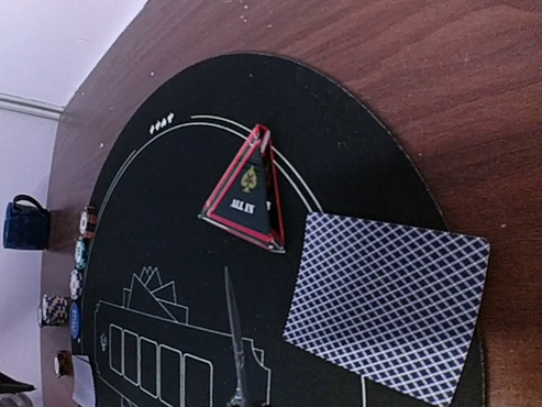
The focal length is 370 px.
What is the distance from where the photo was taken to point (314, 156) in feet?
0.58

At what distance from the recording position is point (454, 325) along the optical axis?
11.7 cm

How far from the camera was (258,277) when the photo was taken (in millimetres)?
193

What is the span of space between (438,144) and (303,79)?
84 millimetres

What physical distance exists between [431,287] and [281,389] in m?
0.09

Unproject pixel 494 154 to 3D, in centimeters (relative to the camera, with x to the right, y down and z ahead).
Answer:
(8.1, -1.8, 11.8)

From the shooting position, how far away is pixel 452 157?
0.427 ft

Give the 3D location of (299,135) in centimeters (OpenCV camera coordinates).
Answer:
(1.5, -3.4, 18.7)

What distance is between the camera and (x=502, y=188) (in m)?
0.12

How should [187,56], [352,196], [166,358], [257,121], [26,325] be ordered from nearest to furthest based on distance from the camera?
[352,196]
[257,121]
[166,358]
[187,56]
[26,325]

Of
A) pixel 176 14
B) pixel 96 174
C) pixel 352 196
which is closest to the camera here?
pixel 352 196

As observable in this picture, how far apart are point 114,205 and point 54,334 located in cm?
34.4

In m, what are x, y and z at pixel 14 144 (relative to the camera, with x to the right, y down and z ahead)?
(-0.570, -0.139, 0.692)

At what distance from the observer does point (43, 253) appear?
0.65 metres

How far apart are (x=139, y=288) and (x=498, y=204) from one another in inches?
10.60

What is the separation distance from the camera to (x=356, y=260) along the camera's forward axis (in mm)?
152

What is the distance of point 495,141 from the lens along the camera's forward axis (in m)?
0.12

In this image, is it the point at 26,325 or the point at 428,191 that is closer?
the point at 428,191

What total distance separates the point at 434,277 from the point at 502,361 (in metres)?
0.04

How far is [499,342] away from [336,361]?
68 mm

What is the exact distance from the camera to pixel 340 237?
0.16 metres

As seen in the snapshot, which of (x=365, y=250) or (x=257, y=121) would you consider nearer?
(x=365, y=250)

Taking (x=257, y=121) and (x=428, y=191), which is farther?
(x=257, y=121)
